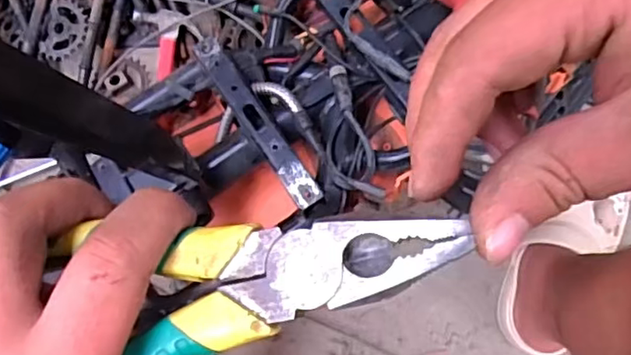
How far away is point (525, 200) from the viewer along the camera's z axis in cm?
16.9

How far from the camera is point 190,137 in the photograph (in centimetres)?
63.0

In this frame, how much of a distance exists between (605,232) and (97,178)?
0.574 m

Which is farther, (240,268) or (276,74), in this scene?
(276,74)

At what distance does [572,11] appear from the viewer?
0.150 m

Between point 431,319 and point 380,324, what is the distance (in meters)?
0.065

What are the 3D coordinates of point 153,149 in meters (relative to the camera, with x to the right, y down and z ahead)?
(-0.123, -0.021, 0.454)

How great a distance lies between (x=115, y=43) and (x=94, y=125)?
55.6cm

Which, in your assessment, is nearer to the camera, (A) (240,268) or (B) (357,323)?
(A) (240,268)

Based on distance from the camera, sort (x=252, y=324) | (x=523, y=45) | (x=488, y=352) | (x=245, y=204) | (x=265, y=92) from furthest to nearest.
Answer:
(x=488, y=352)
(x=245, y=204)
(x=265, y=92)
(x=252, y=324)
(x=523, y=45)

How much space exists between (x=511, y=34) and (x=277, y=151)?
0.370 meters

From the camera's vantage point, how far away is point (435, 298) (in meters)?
0.798

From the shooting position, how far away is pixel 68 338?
162mm

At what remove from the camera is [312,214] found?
543 millimetres

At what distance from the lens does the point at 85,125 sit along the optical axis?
366 millimetres

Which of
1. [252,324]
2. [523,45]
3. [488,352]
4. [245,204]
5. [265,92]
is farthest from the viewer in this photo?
[488,352]

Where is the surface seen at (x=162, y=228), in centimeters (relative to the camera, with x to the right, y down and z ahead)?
(-4.7, 1.6, 18.2)

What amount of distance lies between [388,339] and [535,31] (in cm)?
68.2

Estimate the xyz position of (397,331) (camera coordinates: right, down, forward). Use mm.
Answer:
(105, 199, 792)

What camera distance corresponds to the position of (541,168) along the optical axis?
0.549 feet

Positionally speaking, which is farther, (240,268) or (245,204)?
(245,204)

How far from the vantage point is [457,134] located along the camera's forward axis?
0.574 feet

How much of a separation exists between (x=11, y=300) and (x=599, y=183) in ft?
0.543
